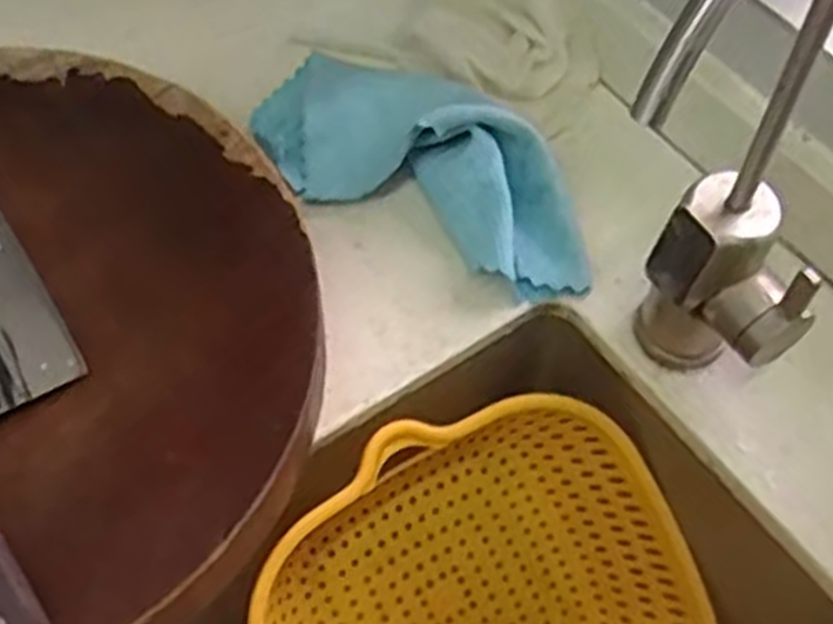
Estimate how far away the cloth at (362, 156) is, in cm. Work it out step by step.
Opposite edges: (253, 114), (589, 264)
Physical size ≈ 19.8 cm
Size in the image = √((589 - 253)² + (264 - 114)²) = 368 px
Focal length ≈ 970 px
Depth = focal length · physical size / size in the image = 970 · 19.8 / 368 = 52.2 cm
